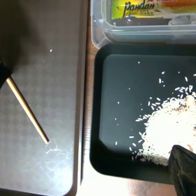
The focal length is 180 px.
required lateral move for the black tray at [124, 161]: Right.
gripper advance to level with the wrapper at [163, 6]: 7.8 in.
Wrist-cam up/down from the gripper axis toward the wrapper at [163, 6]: Up.
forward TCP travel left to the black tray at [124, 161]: 5.9 in.
